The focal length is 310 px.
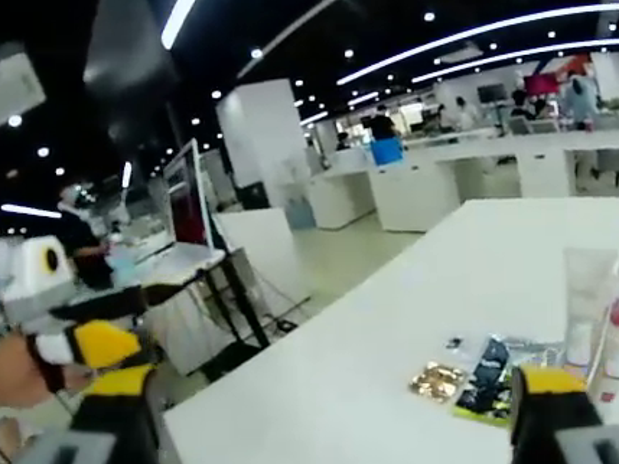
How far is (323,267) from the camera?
2.881 meters

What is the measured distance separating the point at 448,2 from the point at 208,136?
459.5 centimetres

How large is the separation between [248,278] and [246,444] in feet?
5.927

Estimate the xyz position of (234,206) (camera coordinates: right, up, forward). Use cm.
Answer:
(-137.9, 46.4, 543.0)

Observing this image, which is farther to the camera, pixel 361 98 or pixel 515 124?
pixel 361 98

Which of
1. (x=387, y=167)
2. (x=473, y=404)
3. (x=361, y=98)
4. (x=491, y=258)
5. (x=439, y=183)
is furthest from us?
(x=361, y=98)

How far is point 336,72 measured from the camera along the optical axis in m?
5.093

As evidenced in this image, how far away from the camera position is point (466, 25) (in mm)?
3535

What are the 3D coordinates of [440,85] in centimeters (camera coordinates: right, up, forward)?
(256.7, 297.6, 514.6)

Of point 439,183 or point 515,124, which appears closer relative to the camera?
point 439,183

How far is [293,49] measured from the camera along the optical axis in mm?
3967

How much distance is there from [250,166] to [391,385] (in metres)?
4.496

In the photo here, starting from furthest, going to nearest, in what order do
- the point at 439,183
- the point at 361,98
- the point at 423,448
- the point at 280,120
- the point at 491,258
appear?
the point at 361,98
the point at 280,120
the point at 439,183
the point at 491,258
the point at 423,448

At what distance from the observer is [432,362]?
0.379 m

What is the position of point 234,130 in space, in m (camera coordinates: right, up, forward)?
(-1.217, 1.621, 4.553)

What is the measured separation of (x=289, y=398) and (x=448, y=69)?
641.1 centimetres

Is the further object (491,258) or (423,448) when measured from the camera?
(491,258)

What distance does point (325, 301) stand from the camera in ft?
7.324

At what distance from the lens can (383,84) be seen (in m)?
5.253

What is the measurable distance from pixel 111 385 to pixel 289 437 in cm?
33.2

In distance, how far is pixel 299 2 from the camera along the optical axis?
2660 mm

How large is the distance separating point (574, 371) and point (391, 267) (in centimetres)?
55.4

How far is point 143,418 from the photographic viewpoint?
0.231 feet
